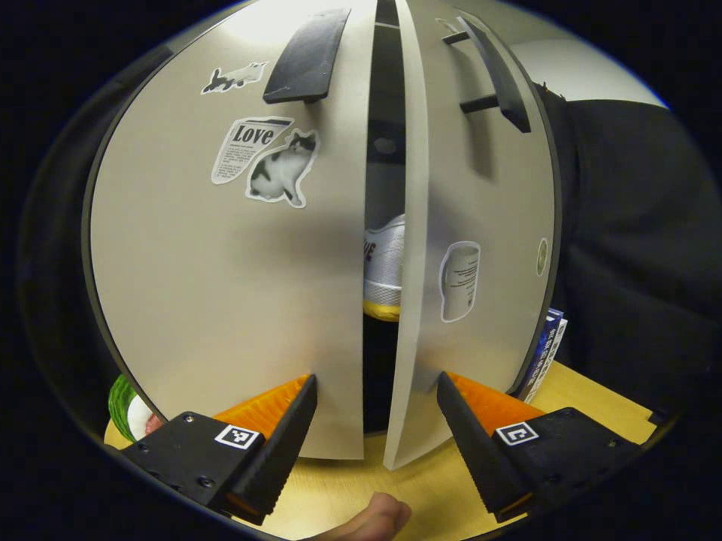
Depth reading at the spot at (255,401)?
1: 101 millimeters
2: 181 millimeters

1

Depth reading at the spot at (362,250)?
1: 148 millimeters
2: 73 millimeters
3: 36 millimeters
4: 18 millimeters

1

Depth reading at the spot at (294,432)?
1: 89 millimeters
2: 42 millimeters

1

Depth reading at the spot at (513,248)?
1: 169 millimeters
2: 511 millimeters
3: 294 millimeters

1

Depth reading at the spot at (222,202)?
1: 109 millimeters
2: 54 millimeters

1

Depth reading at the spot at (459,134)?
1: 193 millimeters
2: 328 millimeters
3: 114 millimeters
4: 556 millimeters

3

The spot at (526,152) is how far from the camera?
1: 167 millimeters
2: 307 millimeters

1

